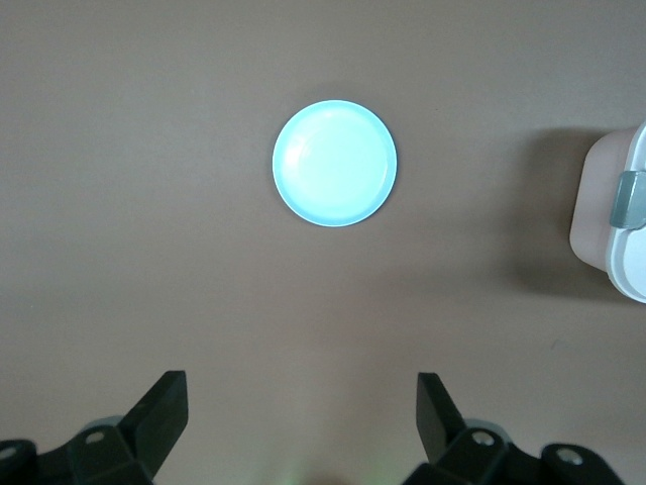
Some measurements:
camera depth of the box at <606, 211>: 19.4in
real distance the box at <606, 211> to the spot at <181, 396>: 21.6in
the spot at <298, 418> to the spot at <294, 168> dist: 16.9in
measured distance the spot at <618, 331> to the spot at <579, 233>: 7.8in
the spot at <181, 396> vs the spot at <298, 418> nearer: the spot at <181, 396>
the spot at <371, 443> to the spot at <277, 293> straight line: 12.4in
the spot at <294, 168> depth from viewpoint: 23.6in
